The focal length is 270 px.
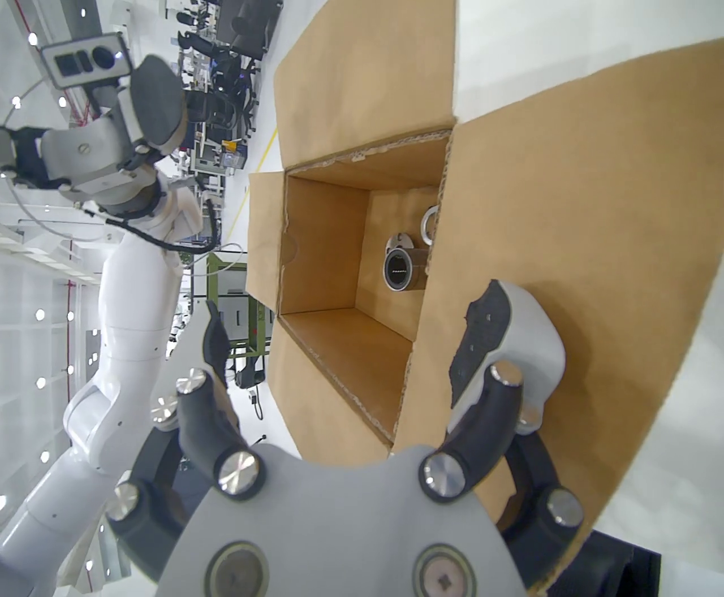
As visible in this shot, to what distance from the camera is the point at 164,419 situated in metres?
0.07

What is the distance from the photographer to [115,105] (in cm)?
18.0

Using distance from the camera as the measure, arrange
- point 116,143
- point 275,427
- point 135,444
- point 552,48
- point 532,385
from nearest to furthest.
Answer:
point 532,385
point 116,143
point 552,48
point 135,444
point 275,427

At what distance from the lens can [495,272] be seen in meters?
0.13

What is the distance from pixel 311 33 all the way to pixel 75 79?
19.7cm

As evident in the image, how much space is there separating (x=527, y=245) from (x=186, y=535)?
142 millimetres

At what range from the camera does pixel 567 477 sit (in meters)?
0.10

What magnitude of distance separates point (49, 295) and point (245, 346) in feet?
18.97

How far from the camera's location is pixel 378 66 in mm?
175

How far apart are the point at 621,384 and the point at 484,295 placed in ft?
0.20

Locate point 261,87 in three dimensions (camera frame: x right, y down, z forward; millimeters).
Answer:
(-1198, -2747, 3625)

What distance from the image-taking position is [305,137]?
0.28 meters

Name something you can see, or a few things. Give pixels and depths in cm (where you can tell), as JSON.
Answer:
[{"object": "dark cylinder", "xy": [397, 269], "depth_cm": 32.3}, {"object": "ring", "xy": [429, 223]}]

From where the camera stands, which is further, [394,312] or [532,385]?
[394,312]

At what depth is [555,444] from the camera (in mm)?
105

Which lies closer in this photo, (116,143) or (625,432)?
(625,432)

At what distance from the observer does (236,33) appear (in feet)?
10.00

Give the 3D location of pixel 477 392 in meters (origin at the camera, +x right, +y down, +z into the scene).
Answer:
(0.035, 0.029, 0.071)
